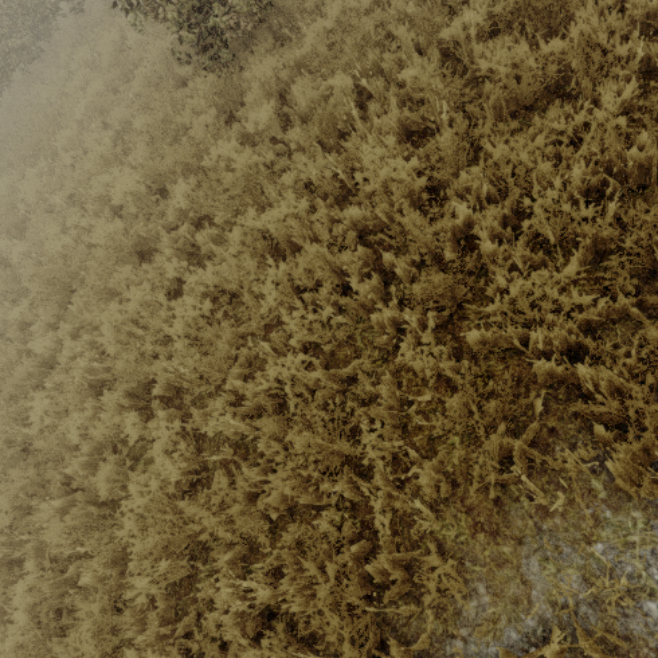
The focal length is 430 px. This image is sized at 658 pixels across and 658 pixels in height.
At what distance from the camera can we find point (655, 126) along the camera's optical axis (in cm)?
335

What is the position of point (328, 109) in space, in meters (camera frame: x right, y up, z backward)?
(-0.01, 2.53, -4.75)

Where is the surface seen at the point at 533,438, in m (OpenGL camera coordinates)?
(1.46, -0.76, -3.15)

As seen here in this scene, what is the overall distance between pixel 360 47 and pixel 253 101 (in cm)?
168

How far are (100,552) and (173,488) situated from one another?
110cm

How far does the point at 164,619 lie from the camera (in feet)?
13.1

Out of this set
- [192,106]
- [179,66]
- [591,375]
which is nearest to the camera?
[591,375]

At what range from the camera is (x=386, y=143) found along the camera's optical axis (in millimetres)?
4124

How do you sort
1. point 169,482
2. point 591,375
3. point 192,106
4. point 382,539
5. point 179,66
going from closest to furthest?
point 591,375 < point 382,539 < point 169,482 < point 192,106 < point 179,66

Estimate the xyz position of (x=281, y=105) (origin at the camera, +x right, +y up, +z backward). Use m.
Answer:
(-0.72, 3.38, -6.22)

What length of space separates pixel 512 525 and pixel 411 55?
196 inches

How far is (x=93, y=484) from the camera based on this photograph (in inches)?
200

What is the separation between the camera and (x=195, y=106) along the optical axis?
6.56 metres

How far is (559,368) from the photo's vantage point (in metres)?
3.04

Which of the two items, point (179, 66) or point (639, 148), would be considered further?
point (179, 66)

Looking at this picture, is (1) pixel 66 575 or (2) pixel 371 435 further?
(1) pixel 66 575

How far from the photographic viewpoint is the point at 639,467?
8.36ft

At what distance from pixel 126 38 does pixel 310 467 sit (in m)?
11.8

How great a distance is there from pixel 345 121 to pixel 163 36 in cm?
531

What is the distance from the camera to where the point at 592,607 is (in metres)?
2.60

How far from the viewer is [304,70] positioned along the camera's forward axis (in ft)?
20.2

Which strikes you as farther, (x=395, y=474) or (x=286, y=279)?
(x=286, y=279)

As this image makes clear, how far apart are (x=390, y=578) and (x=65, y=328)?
19.4 ft
